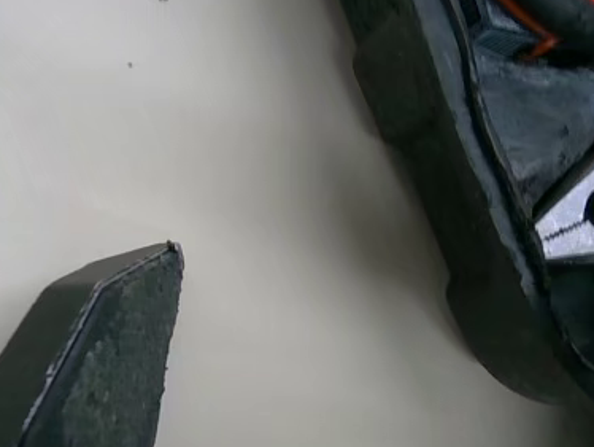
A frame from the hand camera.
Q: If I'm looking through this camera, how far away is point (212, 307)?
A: Around 10.7 centimeters.
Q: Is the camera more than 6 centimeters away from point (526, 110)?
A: Yes.
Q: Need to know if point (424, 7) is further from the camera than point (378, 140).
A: No.
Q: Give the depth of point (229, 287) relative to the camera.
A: Around 10.8 centimeters.
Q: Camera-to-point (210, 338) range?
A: Around 10.6 centimeters.
